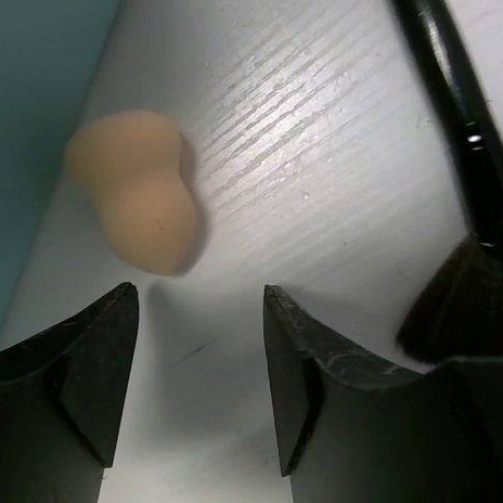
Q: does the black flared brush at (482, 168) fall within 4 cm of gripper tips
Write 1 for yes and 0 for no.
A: 0
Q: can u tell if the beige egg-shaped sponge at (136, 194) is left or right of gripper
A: left
